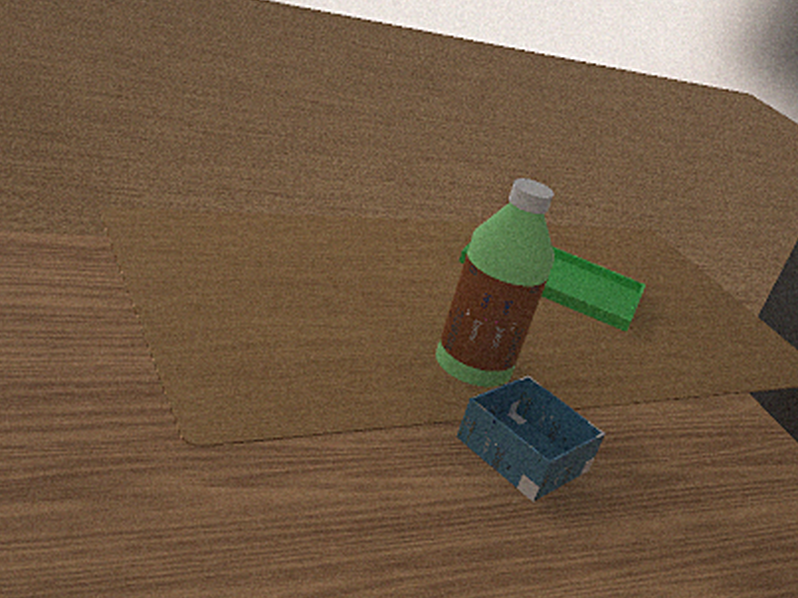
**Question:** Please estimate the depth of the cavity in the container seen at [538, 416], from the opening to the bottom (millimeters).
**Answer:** 33

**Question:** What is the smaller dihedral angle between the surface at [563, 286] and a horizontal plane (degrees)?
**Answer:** 7

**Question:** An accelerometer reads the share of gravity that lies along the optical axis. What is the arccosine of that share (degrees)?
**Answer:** 61

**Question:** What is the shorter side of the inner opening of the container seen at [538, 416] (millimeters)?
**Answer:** 62

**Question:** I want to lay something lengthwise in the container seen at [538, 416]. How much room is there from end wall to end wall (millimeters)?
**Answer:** 72

